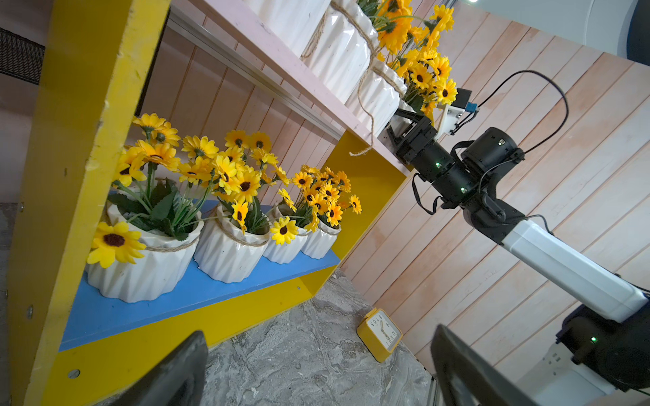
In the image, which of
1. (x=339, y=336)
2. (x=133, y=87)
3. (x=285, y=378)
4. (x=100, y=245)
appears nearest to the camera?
(x=133, y=87)

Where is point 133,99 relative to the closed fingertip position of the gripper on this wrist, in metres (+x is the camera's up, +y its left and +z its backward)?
(0.101, 0.094, -0.019)

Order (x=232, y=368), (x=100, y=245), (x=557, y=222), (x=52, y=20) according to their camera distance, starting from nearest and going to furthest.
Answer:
1. (x=100, y=245)
2. (x=52, y=20)
3. (x=232, y=368)
4. (x=557, y=222)

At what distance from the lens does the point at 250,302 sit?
0.480 metres

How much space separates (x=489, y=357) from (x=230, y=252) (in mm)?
824

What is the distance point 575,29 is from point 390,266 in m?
0.800

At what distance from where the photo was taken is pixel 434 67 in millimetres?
354

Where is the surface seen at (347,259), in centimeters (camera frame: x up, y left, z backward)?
(-20.1, -11.4, -93.9)

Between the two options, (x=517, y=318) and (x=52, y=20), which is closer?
(x=52, y=20)

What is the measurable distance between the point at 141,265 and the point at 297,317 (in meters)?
0.402

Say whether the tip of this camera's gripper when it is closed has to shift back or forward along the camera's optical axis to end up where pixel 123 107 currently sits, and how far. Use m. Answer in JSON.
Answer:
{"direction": "forward", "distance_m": 0.018}

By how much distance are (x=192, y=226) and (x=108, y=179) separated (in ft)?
0.454

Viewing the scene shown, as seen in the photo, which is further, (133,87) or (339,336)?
(339,336)

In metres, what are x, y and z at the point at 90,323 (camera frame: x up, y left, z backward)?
(-0.095, 0.200, -0.198)

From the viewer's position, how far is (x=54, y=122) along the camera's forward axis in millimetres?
169

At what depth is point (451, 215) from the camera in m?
0.752

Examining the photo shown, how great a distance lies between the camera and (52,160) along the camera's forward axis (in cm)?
16.6

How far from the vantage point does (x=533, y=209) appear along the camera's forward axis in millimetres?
645

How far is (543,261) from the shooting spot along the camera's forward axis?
360 millimetres

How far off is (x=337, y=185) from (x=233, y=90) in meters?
0.320

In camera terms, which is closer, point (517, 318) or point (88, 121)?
point (88, 121)

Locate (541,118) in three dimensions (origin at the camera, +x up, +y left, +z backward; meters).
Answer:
(0.238, -0.632, -0.646)

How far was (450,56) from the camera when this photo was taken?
77.0 centimetres

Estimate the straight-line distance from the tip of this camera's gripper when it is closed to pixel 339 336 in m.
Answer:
0.549

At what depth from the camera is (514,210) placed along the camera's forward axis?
365 mm

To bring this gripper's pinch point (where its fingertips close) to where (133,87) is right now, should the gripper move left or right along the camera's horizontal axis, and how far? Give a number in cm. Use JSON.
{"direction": "left", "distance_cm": 9.1}

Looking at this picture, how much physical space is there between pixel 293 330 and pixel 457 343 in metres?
0.485
